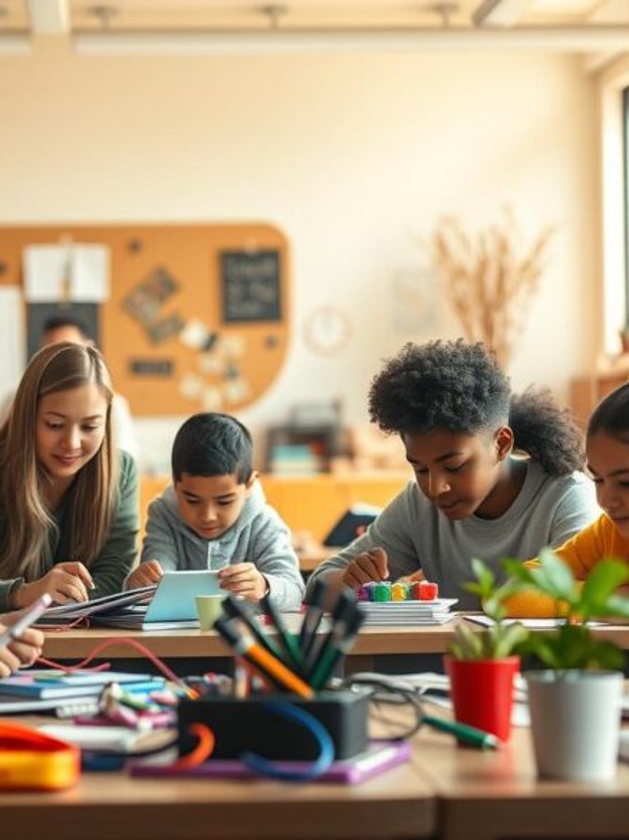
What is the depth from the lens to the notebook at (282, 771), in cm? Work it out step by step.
Opposite edges: (132, 776), (410, 757)
True span across the view ≈ 23.0 cm
Span in the image = √((410 − 132)² + (776 − 757)²) = 279 px
Focal length ≈ 1590 px
Depth = focal length × true span / span in the image = 1590 × 23.0 / 279 = 131.1 cm
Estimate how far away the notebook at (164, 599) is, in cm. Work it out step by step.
Opposite edges: (92, 621), (225, 592)
True span across the view ≈ 22.7 cm
Span in the image = √((225 − 92)² + (621 − 592)²) = 136 px
Depth = focal length × true span / span in the image = 1590 × 22.7 / 136 = 265.4 cm
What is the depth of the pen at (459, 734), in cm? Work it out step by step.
Opposite edges: (419, 720), (498, 746)
True span across the view ≈ 7.6 cm
Span in the image = √((498 − 419)² + (746 − 720)²) = 83 px
Depth = focal length × true span / span in the image = 1590 × 7.6 / 83 = 145.6 cm
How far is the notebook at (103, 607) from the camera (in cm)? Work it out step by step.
Opposite edges: (36, 621), (151, 597)
True span across the view ≈ 19.1 cm
Span in the image = √((151 − 36)² + (621 − 597)²) = 117 px
Depth = focal length × true span / span in the image = 1590 × 19.1 / 117 = 259.6 cm
